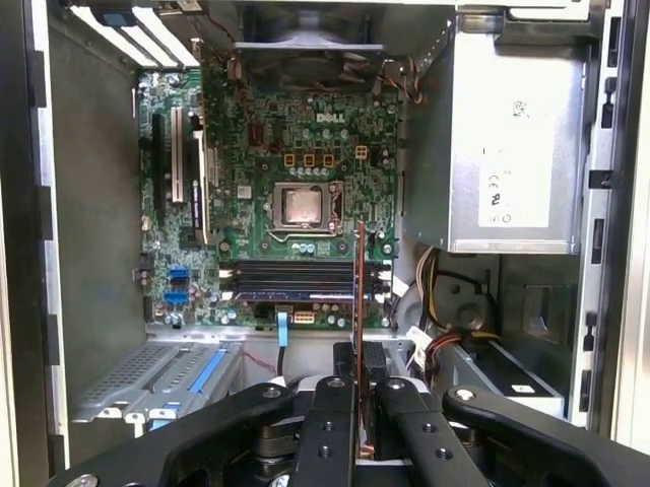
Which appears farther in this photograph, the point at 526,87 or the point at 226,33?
the point at 226,33

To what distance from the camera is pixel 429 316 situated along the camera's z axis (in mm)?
393

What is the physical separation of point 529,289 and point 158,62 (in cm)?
35.9

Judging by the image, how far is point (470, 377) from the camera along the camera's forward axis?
0.31 m

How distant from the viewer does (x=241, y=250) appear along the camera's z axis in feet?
1.28

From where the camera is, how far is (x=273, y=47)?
0.23m

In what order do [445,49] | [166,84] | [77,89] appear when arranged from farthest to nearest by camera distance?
[166,84], [77,89], [445,49]

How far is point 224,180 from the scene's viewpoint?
1.173 ft

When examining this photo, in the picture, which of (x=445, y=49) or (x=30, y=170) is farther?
(x=445, y=49)

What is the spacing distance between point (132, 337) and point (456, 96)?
0.34 meters

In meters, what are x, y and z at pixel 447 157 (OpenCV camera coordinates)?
(0.075, -0.055, 0.246)

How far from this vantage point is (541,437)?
0.09m

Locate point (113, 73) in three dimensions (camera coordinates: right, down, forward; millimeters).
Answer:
(-183, -150, 341)

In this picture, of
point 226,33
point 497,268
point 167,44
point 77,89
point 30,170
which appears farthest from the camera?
point 497,268

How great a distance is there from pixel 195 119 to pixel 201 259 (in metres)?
0.13

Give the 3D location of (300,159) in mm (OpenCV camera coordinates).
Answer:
(-24, -84, 381)

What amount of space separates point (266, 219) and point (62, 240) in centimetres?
16.9

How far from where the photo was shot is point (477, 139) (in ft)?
0.78

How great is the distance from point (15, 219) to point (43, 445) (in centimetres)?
14.0

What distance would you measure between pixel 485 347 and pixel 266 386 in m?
0.29

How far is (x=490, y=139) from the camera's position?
23.8cm

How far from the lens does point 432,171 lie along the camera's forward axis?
286mm

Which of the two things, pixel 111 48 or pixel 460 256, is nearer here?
pixel 111 48
